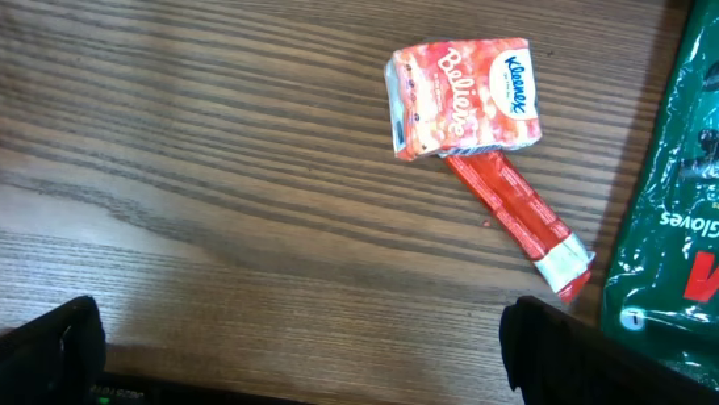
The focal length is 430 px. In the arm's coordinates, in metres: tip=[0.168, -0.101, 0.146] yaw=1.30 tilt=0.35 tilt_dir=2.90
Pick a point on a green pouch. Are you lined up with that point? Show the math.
Green pouch: pixel (667, 288)
Where the gripper would land: (310, 199)
Error right in the image: about 0.207 m
Error up in the image: about -0.048 m
Image right, in the arm's axes = (cos(yaw), sin(yaw)) = (cos(1.30), sin(1.30)) = (0.267, 0.964)
Image up, in the arm's axes = (-sin(yaw), cos(yaw)) = (-0.964, 0.267)
Move = error right * image right + error up * image up = 0.207 * (0.267, 0.964) + (-0.048) * (-0.964, 0.267) = (0.102, 0.187) m
Target = tip + move = (0.168, -0.101) + (0.102, 0.187) = (0.270, 0.086) m
Distance to move = sqrt(0.102^2 + 0.187^2) = 0.213 m
Lined up (within 0.02 m)? 0.213 >= 0.02, so no
